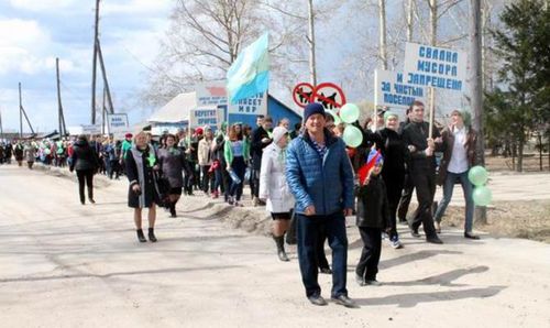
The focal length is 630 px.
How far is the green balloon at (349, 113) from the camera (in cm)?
725.8
